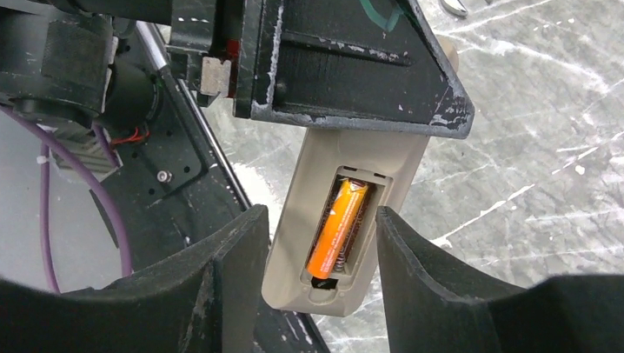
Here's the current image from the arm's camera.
Prompt: which is deeper pixel (x=389, y=91) or pixel (x=376, y=278)
Response: Pixel (x=376, y=278) is the farther one.

Prompt: Give me the depth of pixel (x=103, y=229). Use cm.
Response: Close to 37.2 centimeters.

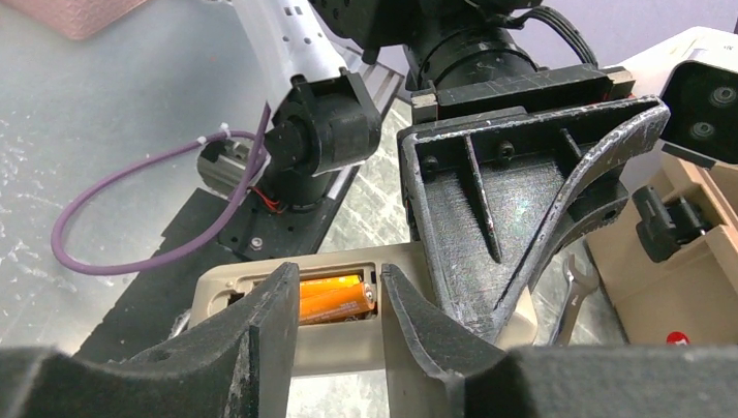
Prompt: which is deeper pixel (x=211, y=40) or pixel (x=328, y=150)
Response: Pixel (x=211, y=40) is the farther one.

Prompt: Give me the depth of pixel (x=9, y=143). Use cm.
Response: Close to 40.0 centimeters.

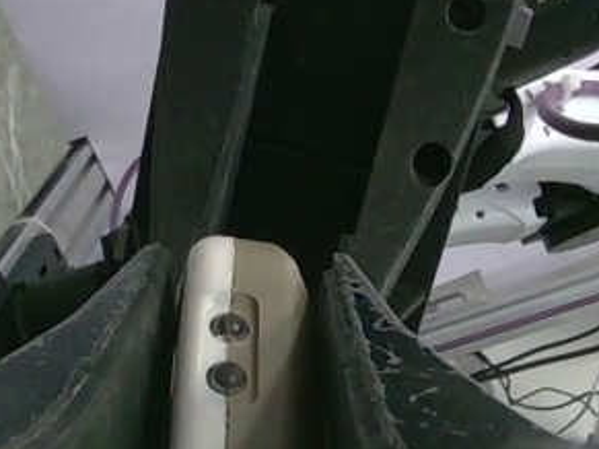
Prompt: which is deeper pixel (x=27, y=149) or pixel (x=367, y=322)
Response: Pixel (x=27, y=149) is the farther one.

Prompt: Give me the depth of pixel (x=398, y=239). Use cm.
Response: Close to 18.1 centimeters.

